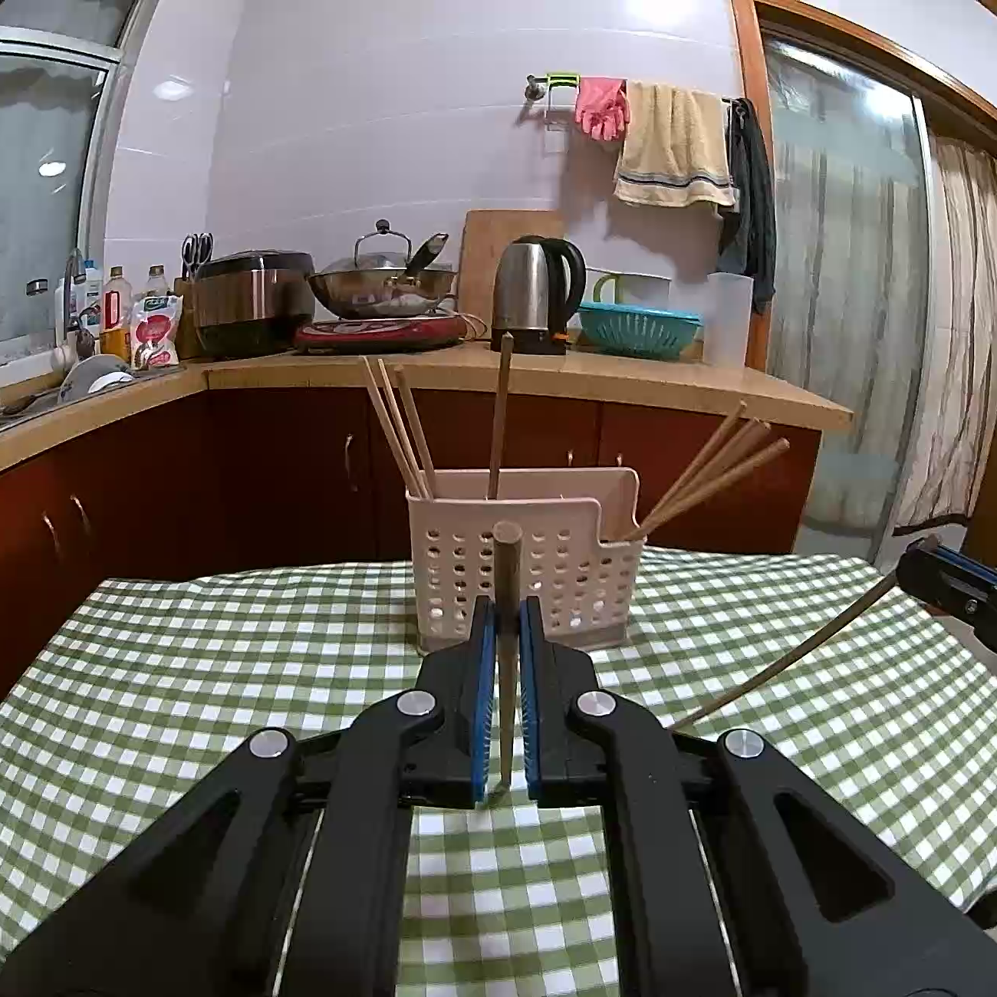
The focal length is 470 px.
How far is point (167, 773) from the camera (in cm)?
22.0
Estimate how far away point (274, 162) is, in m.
1.081
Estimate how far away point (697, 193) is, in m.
0.882
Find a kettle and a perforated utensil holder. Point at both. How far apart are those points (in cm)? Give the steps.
Kettle: at (539, 295), depth ≈ 81.8 cm
Perforated utensil holder: at (582, 576), depth ≈ 36.3 cm
Difference in the image plane ≈ 43.1 cm
Depth difference = 81.8 - 36.3 = 45.5 cm
Straight-line distance = √(difference in the image plane² + depth difference²) = √(43.1² + 45.5²) = 62.7 cm
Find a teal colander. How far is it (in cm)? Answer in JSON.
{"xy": [629, 330], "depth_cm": 89.7}
